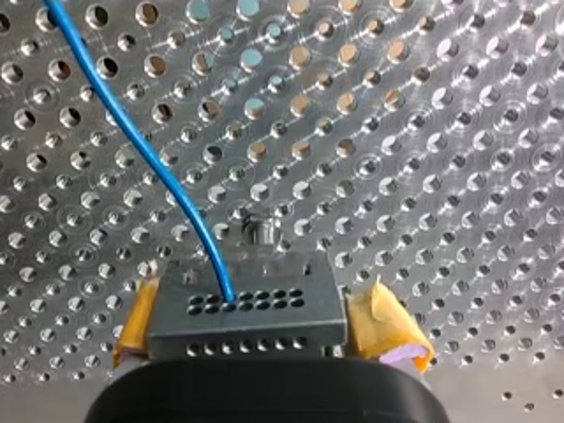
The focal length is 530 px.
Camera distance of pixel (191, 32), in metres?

0.216

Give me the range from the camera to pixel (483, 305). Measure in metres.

0.286

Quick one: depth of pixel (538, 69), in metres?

0.229

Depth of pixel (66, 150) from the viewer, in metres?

0.236

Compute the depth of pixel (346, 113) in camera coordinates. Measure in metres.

0.234

